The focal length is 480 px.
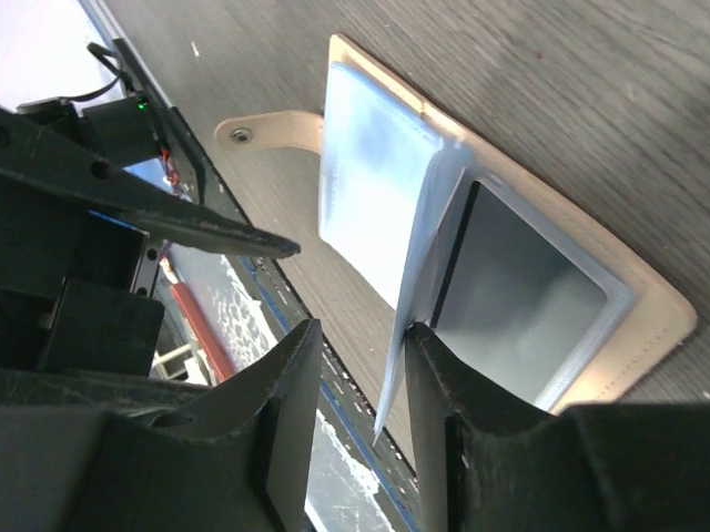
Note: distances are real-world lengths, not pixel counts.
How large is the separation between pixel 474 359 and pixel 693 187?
10.9 centimetres

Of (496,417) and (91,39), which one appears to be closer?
(496,417)

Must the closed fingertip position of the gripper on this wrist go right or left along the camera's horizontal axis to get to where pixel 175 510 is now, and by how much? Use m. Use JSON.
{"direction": "left", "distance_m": 0.019}

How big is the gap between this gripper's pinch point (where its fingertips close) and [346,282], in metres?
0.130

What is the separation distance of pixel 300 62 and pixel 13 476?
0.218m

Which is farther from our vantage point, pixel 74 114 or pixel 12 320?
pixel 74 114

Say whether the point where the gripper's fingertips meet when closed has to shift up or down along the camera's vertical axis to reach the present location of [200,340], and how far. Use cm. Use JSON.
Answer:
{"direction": "down", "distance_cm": 10.8}

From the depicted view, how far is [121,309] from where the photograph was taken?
22.0 cm

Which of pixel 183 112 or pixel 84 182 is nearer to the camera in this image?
pixel 84 182

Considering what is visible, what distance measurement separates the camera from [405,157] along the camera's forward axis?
0.564ft

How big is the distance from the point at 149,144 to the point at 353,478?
1.230ft

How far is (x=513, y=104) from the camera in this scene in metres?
0.133

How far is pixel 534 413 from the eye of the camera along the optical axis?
0.075 m

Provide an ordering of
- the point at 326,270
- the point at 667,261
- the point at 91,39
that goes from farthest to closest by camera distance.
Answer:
1. the point at 91,39
2. the point at 326,270
3. the point at 667,261

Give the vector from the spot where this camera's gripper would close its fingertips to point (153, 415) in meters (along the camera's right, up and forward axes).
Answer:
(-0.075, -0.034, 0.026)

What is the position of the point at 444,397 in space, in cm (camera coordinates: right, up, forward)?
(1.6, -2.3, 8.4)

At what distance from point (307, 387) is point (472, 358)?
10.2 cm

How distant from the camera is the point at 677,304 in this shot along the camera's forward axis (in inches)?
4.48

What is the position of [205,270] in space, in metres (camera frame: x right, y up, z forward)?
(-0.193, -0.007, 0.629)

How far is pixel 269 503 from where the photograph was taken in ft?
0.231

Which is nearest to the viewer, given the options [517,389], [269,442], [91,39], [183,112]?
[269,442]

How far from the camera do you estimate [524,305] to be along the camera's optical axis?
6.18 inches

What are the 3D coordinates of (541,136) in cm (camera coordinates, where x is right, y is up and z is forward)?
(5.1, 3.5, 12.9)

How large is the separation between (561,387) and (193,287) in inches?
28.73

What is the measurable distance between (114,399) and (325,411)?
26.6cm

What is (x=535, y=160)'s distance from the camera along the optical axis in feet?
0.439

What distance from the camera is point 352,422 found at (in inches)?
15.01
